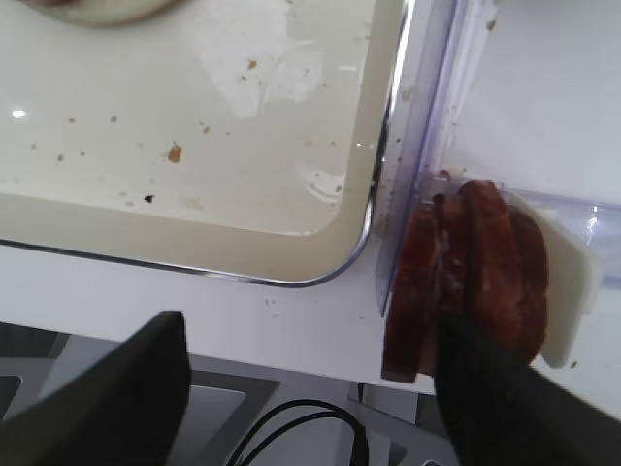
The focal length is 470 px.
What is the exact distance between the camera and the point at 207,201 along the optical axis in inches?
7.70

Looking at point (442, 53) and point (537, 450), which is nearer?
point (537, 450)

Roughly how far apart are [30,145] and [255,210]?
9.4cm

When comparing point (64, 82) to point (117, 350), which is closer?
point (117, 350)

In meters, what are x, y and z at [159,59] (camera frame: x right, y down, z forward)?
(-0.057, -0.058, 0.176)

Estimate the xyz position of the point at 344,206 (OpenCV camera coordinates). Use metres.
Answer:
(0.013, -0.005, 0.192)

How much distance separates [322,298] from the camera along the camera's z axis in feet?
0.69

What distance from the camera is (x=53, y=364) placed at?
0.46 m

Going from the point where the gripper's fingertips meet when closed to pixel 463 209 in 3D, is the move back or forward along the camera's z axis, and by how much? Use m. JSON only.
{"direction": "forward", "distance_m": 0.023}

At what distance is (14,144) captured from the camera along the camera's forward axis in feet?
0.63

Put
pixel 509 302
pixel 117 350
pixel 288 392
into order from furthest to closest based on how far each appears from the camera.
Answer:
pixel 288 392
pixel 509 302
pixel 117 350

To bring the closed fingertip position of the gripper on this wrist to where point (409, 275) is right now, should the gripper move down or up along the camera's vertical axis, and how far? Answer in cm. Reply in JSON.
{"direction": "up", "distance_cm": 1.8}

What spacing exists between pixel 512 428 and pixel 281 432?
0.36m

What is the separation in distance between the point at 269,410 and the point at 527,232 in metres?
0.34

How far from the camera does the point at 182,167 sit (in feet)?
0.63

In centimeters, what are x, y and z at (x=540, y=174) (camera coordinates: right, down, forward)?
(8.7, -1.7, 18.2)

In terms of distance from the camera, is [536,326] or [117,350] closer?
[117,350]

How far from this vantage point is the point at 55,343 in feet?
1.54

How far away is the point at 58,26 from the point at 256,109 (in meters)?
0.08

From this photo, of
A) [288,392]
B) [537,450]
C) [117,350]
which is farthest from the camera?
[288,392]

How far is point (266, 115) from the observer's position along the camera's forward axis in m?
0.18

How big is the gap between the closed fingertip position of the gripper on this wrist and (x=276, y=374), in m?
0.36

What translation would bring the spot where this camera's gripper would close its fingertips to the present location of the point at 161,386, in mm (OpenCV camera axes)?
(-32, 3, -19)

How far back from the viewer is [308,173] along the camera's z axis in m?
0.19

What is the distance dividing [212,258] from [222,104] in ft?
0.20

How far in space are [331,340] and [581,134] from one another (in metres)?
0.13

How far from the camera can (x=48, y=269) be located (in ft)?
0.71
